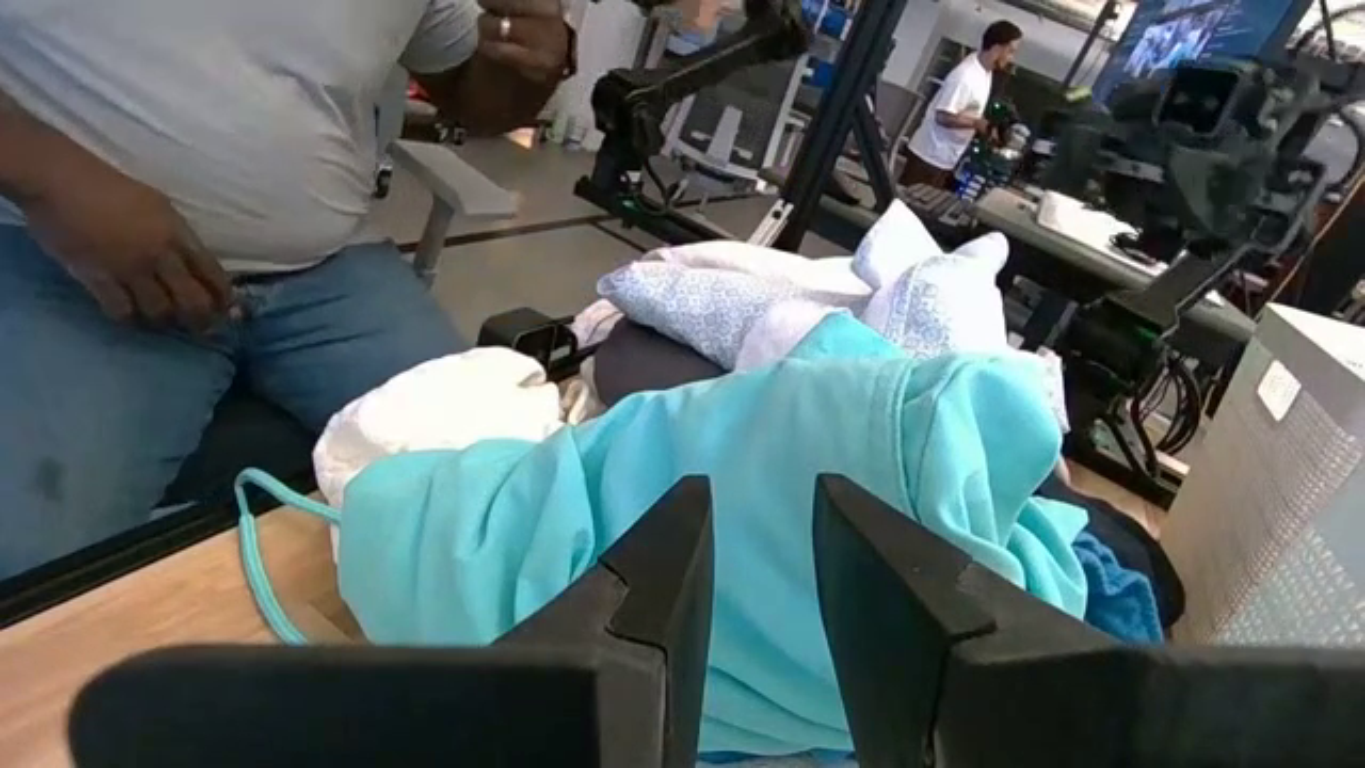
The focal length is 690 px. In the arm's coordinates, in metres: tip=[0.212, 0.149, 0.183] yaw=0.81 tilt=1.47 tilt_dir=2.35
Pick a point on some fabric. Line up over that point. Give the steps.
Fabric: at (1120, 600)
Where the gripper would land: below the image
Gap right in the image ≈ 0.233 m
Gap up in the image ≈ 0.151 m
Image right, in the arm's axes = (cos(yaw), sin(yaw)) = (cos(0.81), sin(0.81)) = (0.689, 0.724)
Image up, in the arm's axes = (-sin(yaw), cos(yaw)) = (-0.724, 0.689)
Move = gap right × image right + gap up × image up = 0.233 × (0.689, 0.724) + 0.151 × (-0.724, 0.689) = (0.051, 0.273) m
Target = tip + move = (0.212, 0.149) + (0.051, 0.273) = (0.263, 0.422) m
Distance to move = √(0.051² + 0.273²) = 0.278 m
Lined up to begin with (within 0.02 m)? 0.278 ≥ 0.02, so no
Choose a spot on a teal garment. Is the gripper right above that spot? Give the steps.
Teal garment: at (480, 523)
Where the gripper would land: below the image
Gap right in the image ≈ -0.052 m
Gap up in the image ≈ 0.111 m
Image right, in the arm's axes = (cos(yaw), sin(yaw)) = (cos(0.81), sin(0.81)) = (0.689, 0.724)
Image up, in the arm's axes = (-sin(yaw), cos(yaw)) = (-0.724, 0.689)
Move = gap right × image right + gap up × image up = -0.052 × (0.689, 0.724) + 0.111 × (-0.724, 0.689) = (-0.116, 0.039) m
Target = tip + move = (0.212, 0.149) + (-0.116, 0.039) = (0.096, 0.188) m
Distance to move = √((-0.116)² + 0.039²) = 0.122 m
Lined up (within 0.02 m)? 0.122 ≥ 0.02, so no
